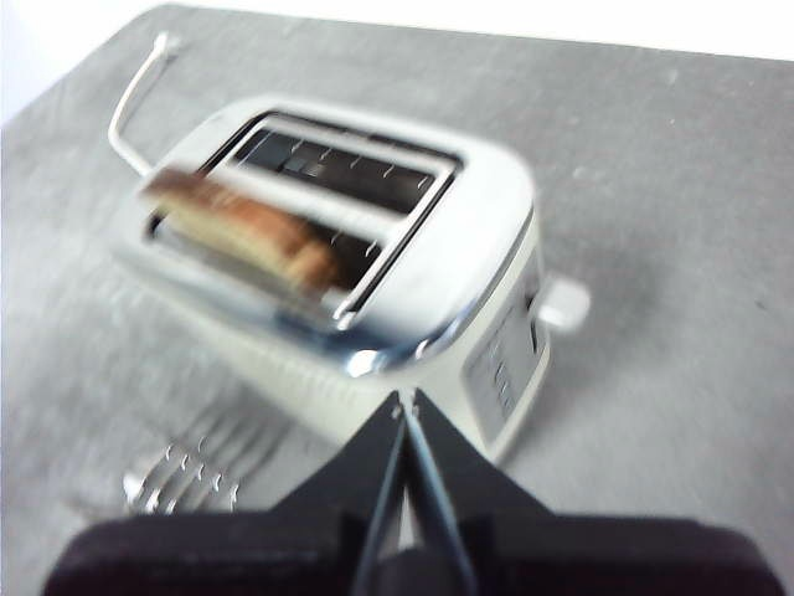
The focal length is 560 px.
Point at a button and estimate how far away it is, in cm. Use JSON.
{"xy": [560, 302], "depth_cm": 29.0}
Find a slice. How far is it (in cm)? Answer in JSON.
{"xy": [249, 236], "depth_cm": 26.9}
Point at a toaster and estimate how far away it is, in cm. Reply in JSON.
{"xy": [372, 267], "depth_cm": 26.9}
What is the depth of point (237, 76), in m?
0.77
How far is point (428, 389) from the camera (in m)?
0.26
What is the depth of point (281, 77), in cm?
73.8
